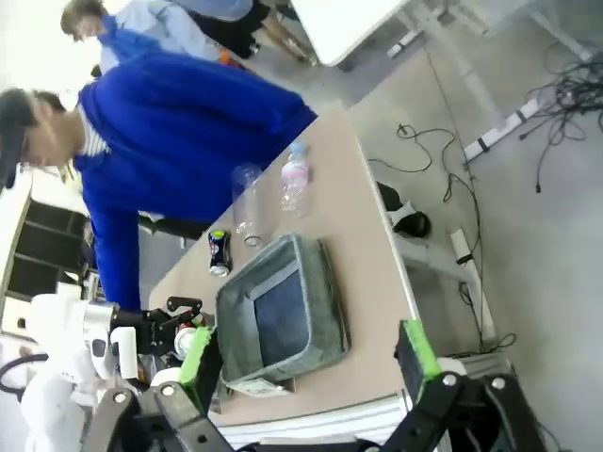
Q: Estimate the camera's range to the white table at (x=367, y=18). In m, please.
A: 0.746
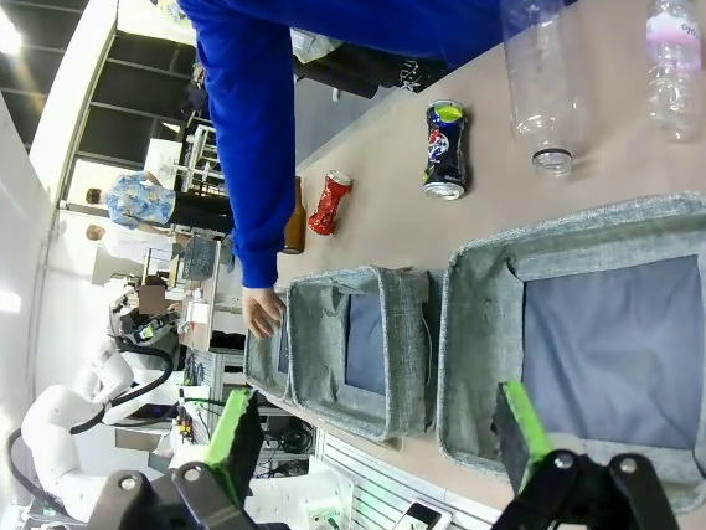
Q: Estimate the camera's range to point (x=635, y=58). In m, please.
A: 0.360
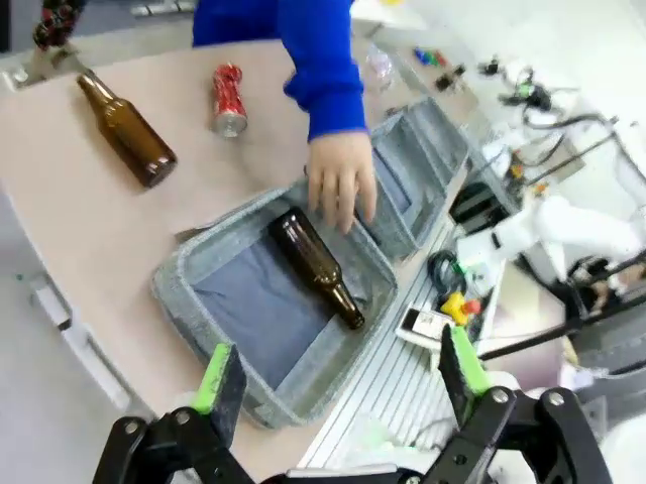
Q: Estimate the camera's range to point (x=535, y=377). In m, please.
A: 0.927
